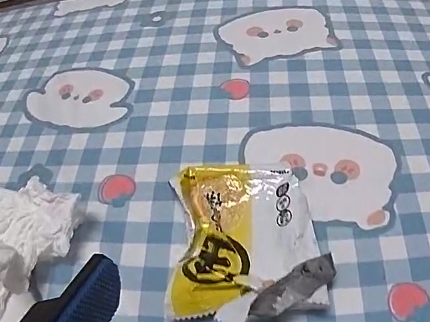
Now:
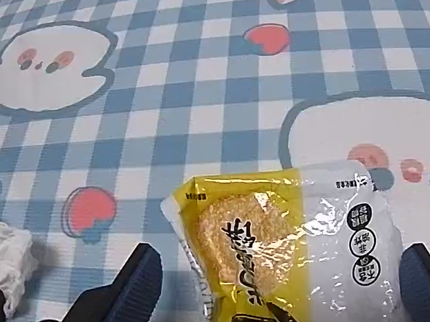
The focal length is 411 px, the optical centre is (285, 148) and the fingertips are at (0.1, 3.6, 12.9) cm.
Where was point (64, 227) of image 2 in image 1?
[99, 198]
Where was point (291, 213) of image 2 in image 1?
[244, 188]
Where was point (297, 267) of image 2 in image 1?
[244, 216]
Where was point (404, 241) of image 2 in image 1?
[310, 206]
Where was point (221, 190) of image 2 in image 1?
[204, 174]
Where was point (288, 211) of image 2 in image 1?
[242, 187]
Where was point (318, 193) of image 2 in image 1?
[259, 177]
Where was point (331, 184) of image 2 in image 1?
[268, 171]
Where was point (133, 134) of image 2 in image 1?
[147, 144]
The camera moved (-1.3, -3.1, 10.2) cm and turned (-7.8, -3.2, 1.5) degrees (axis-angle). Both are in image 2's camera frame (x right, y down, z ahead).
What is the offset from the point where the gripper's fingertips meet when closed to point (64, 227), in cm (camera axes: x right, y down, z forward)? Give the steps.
Same point in image 1: (99, 198)
Lens distortion: significant, but it mostly cancels in the depth
Without the rotation = (99, 198) rotated by (7.8, 3.2, -1.5) degrees = (128, 146)
Disparity in y = 146 − 227 = -81 px
Pixels from centre = 146 − 148 = -2 px
Depth = (focal length × move down − pixels from centre × move ahead) / disparity = (411 × (-3.1) − (-2) × 10.2) / (-81) = (-1274.1 − (-20.4)) / (-81) = -1253.7 / (-81) = 15.5 cm
Right of the camera ≈ -9.5 cm
Down from the camera ≈ 3.4 cm
Offset = (right, down, depth) − fingertips = (-9.5, 3.4, 15.5) − (0.1, 3.6, 12.9) = (-9.6, -0.2, 2.6) cm
Would the fingertips close on that exact spot? no
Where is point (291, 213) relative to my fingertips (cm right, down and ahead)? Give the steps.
Same point in image 1: (244, 188)
Lens distortion: small
Without the rotation = (244, 188) rotated by (7.8, 3.2, -1.5) degrees = (268, 133)
Disparity in y = 133 − 213 = -80 px
Pixels from centre = 133 − 148 = -15 px
Depth = (focal length × move down − pixels from centre × move ahead) / disparity = (411 × (-3.1) − (-15) × 10.2) / (-80) = (-1274.1 − (-153)) / (-80) = -1121.1 / (-80) = 14.0 cm
Right of the camera = (x − centre x) × depth / focal length = (291 − 285) × 14.0 / 411 = 0.2 cm
Down from the camera = (y − centre y) × depth / focal length = (213 − 148) × 14.0 / 411 = 2.2 cm
Offset = (right, down, depth) − fingertips = (0.2, 2.2, 14.0) − (0.1, 3.6, 12.9) = (0.1, -1.4, 1.1) cm
Would the fingertips close on that exact spot? maybe
